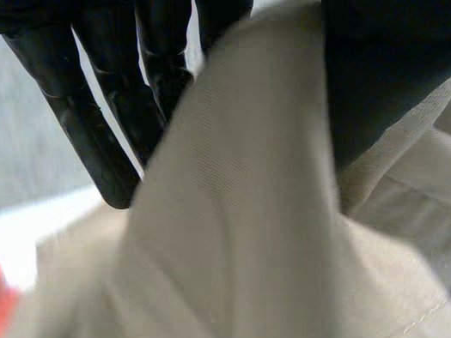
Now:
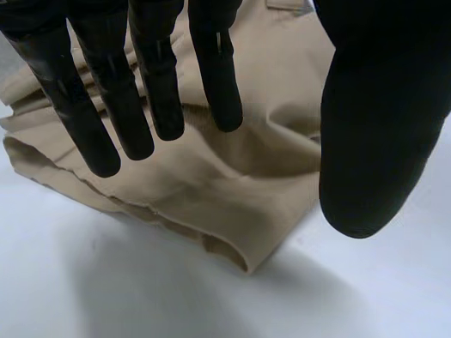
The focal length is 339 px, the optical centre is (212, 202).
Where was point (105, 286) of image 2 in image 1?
out of view
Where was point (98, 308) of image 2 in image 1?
out of view
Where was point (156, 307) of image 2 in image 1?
out of view
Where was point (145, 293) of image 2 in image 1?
out of view
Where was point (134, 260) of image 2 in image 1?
out of view
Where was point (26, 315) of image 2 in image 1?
out of view
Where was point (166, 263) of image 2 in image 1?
out of view
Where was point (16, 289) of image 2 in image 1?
out of view
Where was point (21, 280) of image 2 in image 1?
out of view
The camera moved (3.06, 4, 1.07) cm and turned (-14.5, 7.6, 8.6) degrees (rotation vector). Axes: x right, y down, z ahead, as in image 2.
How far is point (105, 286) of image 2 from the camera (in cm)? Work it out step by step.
Same point in image 1: out of view, so can't triangulate
Depth by eye: about 17.6 cm
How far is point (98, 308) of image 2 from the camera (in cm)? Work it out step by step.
Same point in image 1: out of view, so can't triangulate
Depth by eye: about 16.7 cm
